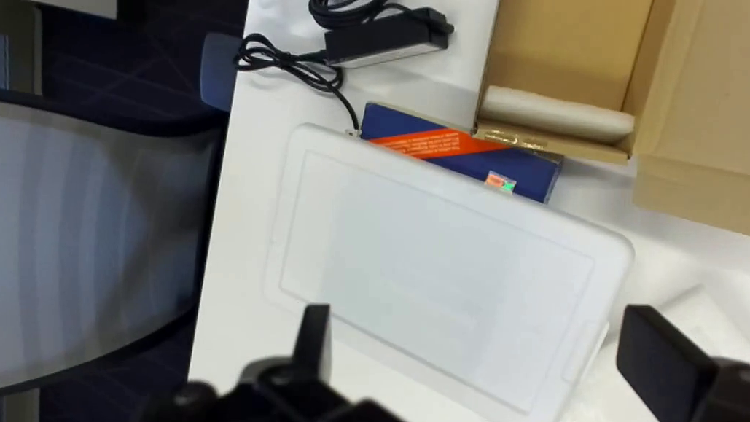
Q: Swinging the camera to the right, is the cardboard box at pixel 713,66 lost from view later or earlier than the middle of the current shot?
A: Later
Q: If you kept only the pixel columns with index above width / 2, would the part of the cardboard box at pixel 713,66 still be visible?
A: Yes
